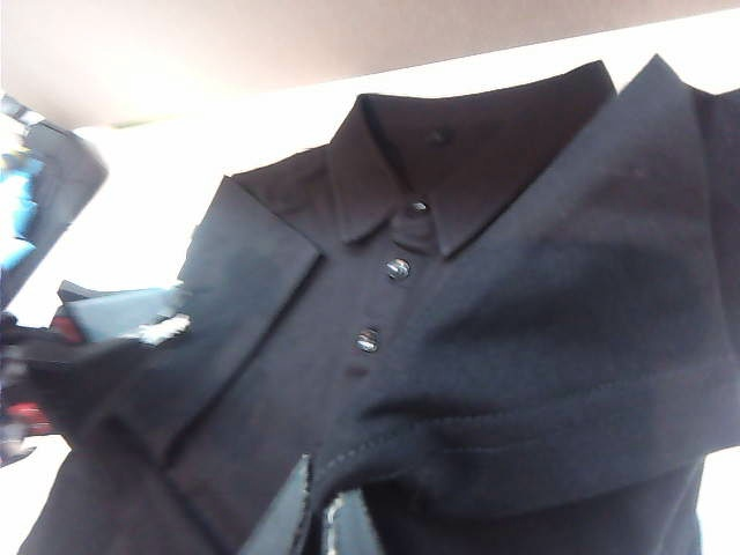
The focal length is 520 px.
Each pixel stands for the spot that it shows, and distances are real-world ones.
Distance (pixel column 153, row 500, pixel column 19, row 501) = 19.1 cm
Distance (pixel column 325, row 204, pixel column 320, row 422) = 15.3 cm
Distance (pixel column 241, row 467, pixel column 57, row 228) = 50.8 cm
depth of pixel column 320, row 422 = 29.3 cm
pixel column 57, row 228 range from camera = 66.8 cm
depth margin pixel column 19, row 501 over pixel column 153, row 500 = 9.9 cm
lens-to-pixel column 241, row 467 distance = 31.6 cm
